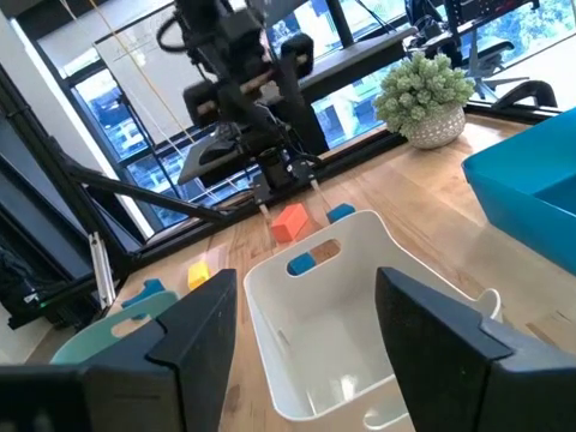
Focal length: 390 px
### What's nearer the camera in this picture, the point at (283,225) or the point at (292,198)?
the point at (283,225)

### Is the point at (357,198) nearer to the camera than the point at (485,75), or the other way round?
the point at (357,198)

### Distance, the point at (292,198) to the point at (357,198)? (Unit: centimeters) Roughly is fine. Spell it out.
sixteen centimetres

### Give the range difference of the point at (459,39) relative to the point at (107,312). (Unit: centimeters) Roughly is fine. Spell it out.
one hundred sixty-three centimetres

### Where along the depth axis is the point at (454,109), counting from the camera? (Unit: centimeters) Roughly is fine. Spell it out.
sixty-one centimetres

### Could you tell me how far apart the point at (459,39) and the point at (283,225) really are? (Unit: centimeters) Roughly is fine. Spell it out.
two hundred twenty-four centimetres

